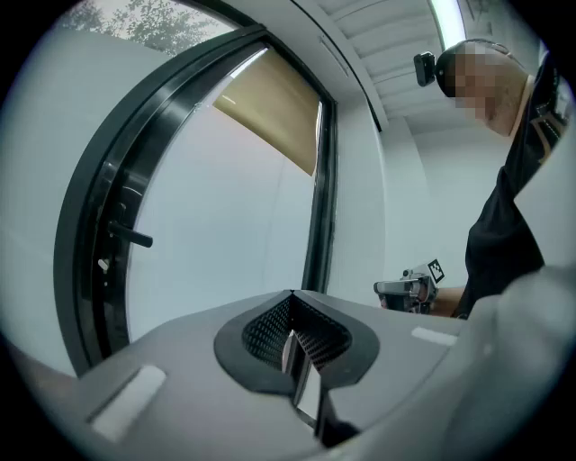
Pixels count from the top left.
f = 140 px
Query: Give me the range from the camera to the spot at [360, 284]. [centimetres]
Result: 58.8 centimetres
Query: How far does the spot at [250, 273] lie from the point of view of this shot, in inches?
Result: 19.1 inches
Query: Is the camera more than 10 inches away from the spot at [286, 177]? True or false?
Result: true
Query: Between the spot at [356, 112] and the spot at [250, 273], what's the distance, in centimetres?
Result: 125.5 centimetres
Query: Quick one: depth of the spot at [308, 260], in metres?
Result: 0.682 metres
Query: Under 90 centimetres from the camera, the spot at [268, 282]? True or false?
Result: true
